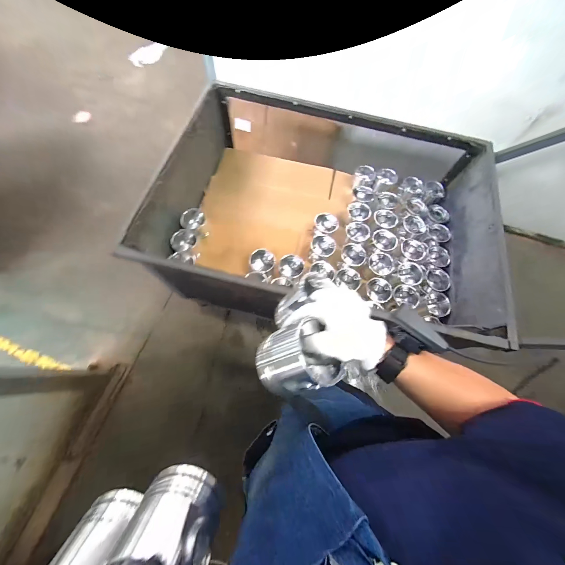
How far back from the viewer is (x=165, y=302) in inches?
50.35

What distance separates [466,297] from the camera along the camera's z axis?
2.803ft

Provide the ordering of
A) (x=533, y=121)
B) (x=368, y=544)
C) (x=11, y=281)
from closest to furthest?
1. (x=368, y=544)
2. (x=533, y=121)
3. (x=11, y=281)

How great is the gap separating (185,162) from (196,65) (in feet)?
6.067

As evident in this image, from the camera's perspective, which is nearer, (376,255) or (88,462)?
(376,255)

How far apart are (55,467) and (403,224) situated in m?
1.785

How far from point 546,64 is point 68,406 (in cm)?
240.9

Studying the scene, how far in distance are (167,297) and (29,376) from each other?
1.869 ft

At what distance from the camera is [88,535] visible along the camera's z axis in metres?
0.277

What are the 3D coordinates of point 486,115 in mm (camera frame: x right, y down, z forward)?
(1033, -843, 1222)

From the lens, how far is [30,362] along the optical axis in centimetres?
121.3

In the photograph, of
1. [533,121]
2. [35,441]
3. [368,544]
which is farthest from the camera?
[533,121]

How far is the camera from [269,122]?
4.666 ft

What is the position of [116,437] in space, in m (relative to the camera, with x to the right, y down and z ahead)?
(-0.781, 0.728, 1.136)

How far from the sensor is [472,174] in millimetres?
952

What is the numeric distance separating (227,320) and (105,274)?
0.651m

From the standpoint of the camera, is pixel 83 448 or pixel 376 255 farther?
pixel 83 448

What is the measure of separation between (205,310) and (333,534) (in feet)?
3.928

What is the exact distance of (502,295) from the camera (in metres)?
0.690

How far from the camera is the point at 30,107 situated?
6.045 feet

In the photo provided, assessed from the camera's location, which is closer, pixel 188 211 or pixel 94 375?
pixel 188 211

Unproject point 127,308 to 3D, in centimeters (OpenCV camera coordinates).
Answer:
(-79.9, 13.3, 124.6)

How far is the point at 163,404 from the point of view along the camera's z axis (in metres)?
1.209
